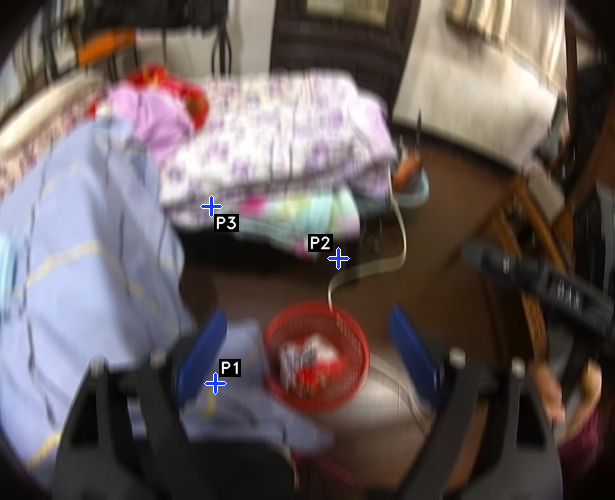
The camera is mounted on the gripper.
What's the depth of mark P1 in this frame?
about 15.9cm
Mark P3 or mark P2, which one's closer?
mark P3
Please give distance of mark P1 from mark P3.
about 33.7cm
